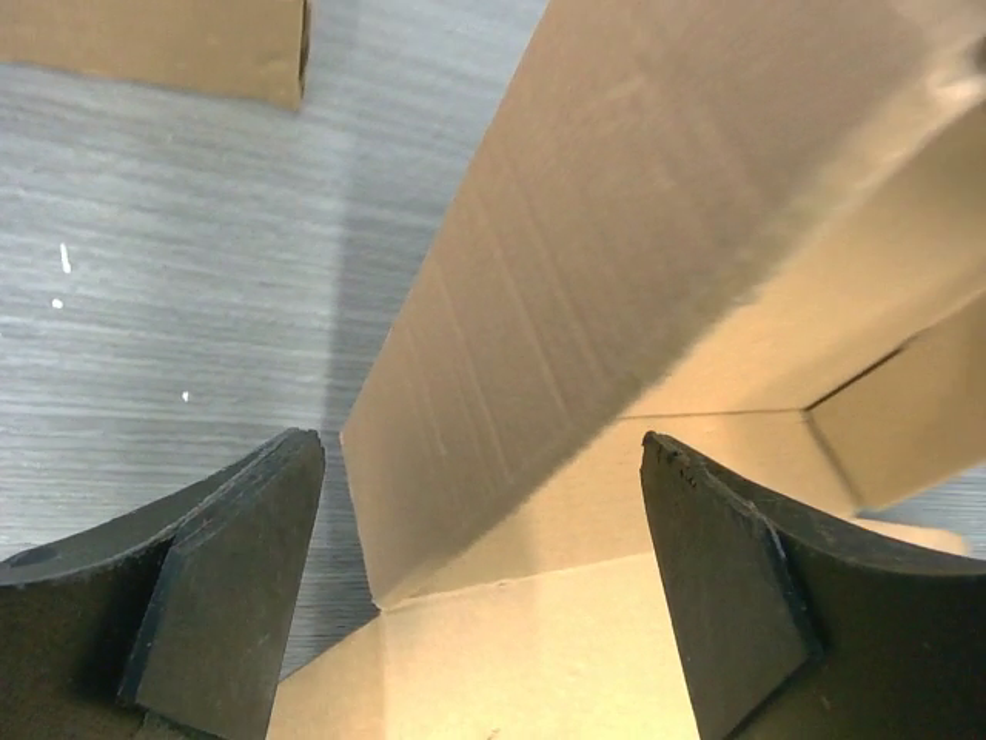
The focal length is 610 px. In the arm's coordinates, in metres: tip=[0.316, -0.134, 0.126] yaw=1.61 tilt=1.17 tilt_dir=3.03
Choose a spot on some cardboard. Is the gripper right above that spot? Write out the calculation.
Cardboard: at (241, 47)
Going straight down, the gripper lands at: (480, 447)
Gap right in the picture: about -0.074 m
Gap up in the picture: about 0.159 m
Picture right, in the arm's axes = (cos(yaw), sin(yaw)) = (cos(1.61), sin(1.61)) = (-0.039, 0.999)
Picture up, in the arm's axes = (-sin(yaw), cos(yaw)) = (-0.999, -0.039)
Move = gap right * picture right + gap up * picture up = -0.074 * (-0.039, 0.999) + 0.159 * (-0.999, -0.039) = (-0.156, -0.080) m
Goal = tip + move = (0.316, -0.134) + (-0.156, -0.080) = (0.160, -0.214) m
Length of the move = sqrt((-0.156)^2 + (-0.080)^2) = 0.175 m
Lined up (within 0.02 m)? 0.175 >= 0.02, so no
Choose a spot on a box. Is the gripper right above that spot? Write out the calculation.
Box: at (792, 339)
Going straight down, the gripper lands at: (480, 447)
Gap right in the picture: about 0.142 m
Gap up in the picture: about 0.055 m
Picture right, in the arm's axes = (cos(yaw), sin(yaw)) = (cos(1.61), sin(1.61)) = (-0.039, 0.999)
Picture up, in the arm's axes = (-sin(yaw), cos(yaw)) = (-0.999, -0.039)
Move = gap right * picture right + gap up * picture up = 0.142 * (-0.039, 0.999) + 0.055 * (-0.999, -0.039) = (-0.060, 0.140) m
Goal = tip + move = (0.316, -0.134) + (-0.060, 0.140) = (0.256, 0.006) m
Length of the move = sqrt((-0.060)^2 + 0.140^2) = 0.152 m
Lined up (within 0.02 m)? 0.152 >= 0.02, so no
